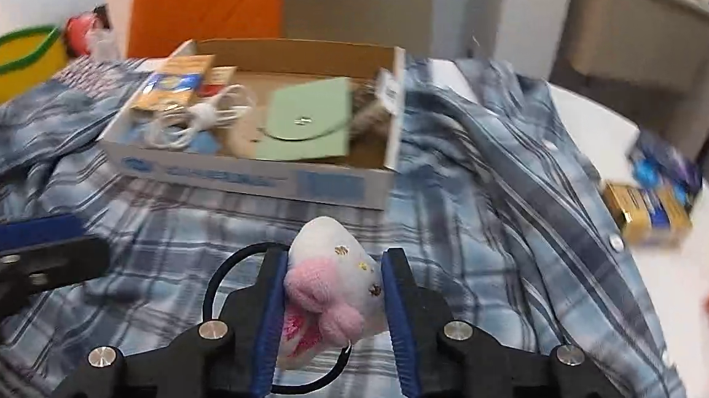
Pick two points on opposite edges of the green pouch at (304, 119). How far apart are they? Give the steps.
Real span ≈ 7.0 cm
Opposite edges: (266, 120), (351, 118)
Apparent span = √((351 − 266)² + (120 − 118)²) = 85 px
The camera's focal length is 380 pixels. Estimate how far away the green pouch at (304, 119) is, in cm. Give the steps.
Distance = focal length × real span / apparent span = 380 × 7.0 / 85 = 31.3 cm
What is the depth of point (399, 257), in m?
0.113
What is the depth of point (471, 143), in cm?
28.0
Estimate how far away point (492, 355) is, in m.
0.067
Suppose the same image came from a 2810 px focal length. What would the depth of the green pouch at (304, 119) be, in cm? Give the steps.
Distance = focal length × real span / apparent span = 2810 × 7.0 / 85 = 231.4 cm
